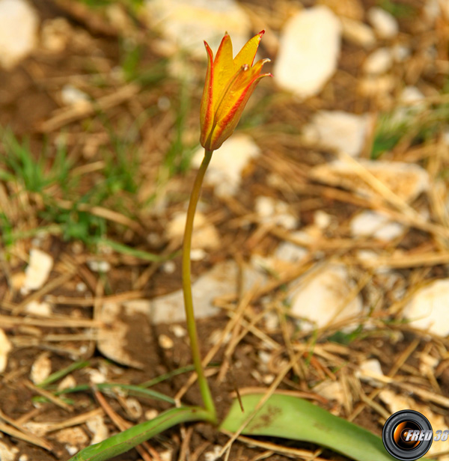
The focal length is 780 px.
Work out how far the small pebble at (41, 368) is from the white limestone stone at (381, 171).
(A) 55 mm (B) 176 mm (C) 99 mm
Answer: B
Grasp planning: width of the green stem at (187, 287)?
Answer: 2 mm
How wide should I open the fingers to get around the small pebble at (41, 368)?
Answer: 7 mm
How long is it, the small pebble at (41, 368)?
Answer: 11 mm
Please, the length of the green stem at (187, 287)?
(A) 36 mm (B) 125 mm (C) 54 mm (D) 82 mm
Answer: D
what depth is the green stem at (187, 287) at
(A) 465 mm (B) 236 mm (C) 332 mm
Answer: B
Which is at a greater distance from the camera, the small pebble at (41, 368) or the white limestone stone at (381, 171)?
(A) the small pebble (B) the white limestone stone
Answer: B
